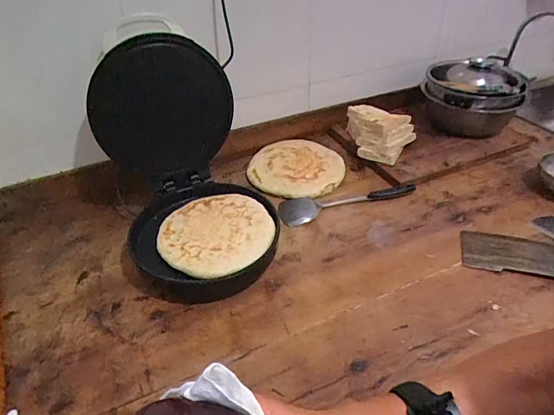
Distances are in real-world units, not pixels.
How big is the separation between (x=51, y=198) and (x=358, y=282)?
705mm

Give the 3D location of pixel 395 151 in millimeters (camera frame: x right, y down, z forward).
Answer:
(309, -148, 1072)

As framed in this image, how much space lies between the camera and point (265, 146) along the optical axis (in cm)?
112.5

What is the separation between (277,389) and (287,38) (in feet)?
2.220

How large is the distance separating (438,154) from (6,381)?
41.90 inches

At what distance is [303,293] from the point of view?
76.2cm

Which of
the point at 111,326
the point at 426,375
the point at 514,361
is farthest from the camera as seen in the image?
the point at 111,326

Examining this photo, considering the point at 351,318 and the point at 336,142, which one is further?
the point at 336,142

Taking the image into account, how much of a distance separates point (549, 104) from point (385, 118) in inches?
43.47

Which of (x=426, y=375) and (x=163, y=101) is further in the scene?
(x=163, y=101)

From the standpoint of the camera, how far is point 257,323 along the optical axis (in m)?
0.713

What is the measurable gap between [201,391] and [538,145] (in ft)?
4.205

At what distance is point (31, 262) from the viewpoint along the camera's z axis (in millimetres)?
817

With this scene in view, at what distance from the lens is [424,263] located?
0.831m

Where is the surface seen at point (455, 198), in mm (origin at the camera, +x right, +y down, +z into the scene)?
(432, -21, 991)

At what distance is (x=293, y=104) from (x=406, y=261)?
55.5cm

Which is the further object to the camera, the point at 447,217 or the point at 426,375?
the point at 447,217

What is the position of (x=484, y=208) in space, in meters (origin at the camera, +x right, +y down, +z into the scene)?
(0.497, 0.002, 0.981)

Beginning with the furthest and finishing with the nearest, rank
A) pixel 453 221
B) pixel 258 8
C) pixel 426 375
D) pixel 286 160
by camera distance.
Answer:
pixel 286 160, pixel 453 221, pixel 258 8, pixel 426 375

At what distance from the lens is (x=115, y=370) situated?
0.646 m

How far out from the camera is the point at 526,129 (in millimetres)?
1230

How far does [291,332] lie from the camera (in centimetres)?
70.1

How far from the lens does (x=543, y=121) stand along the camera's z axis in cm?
163.0
